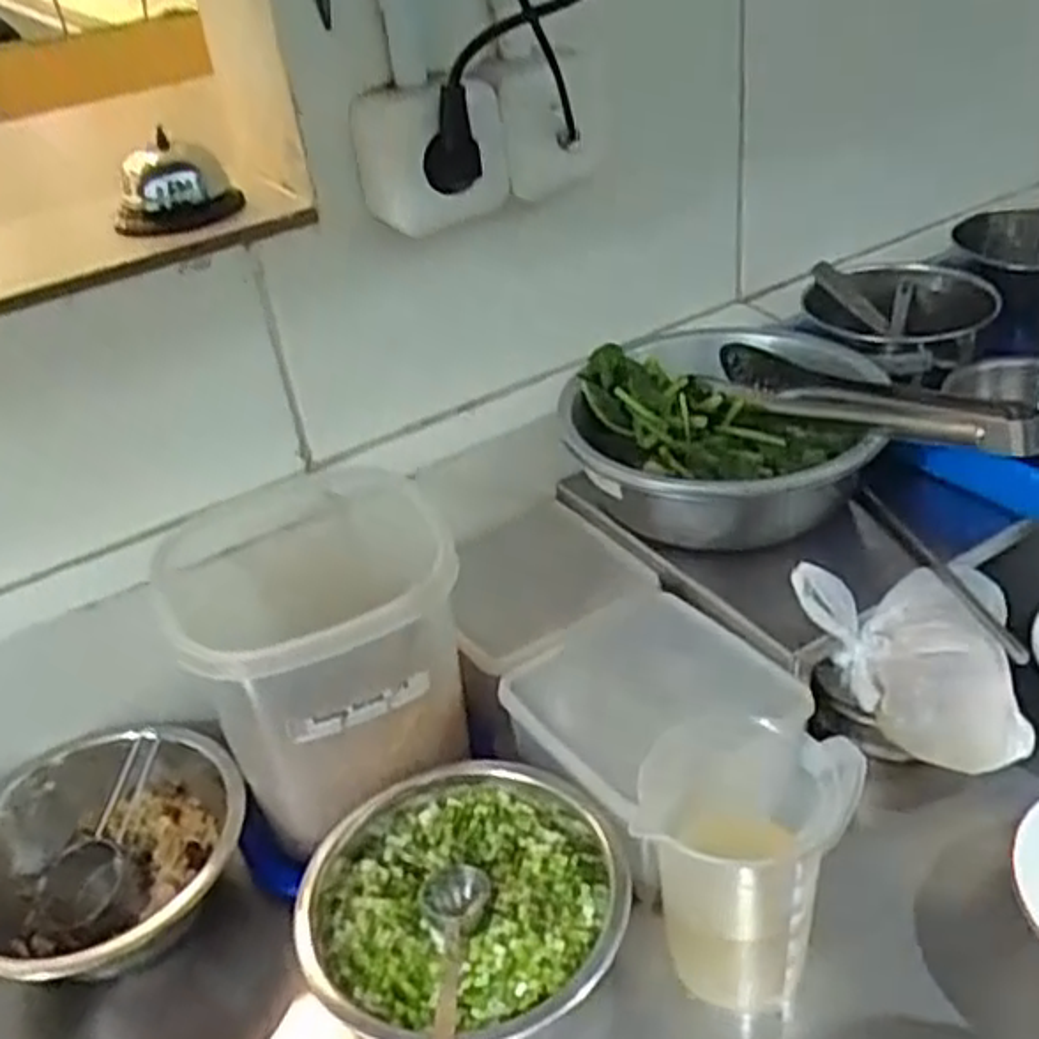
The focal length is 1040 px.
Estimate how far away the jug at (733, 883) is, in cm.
53.7
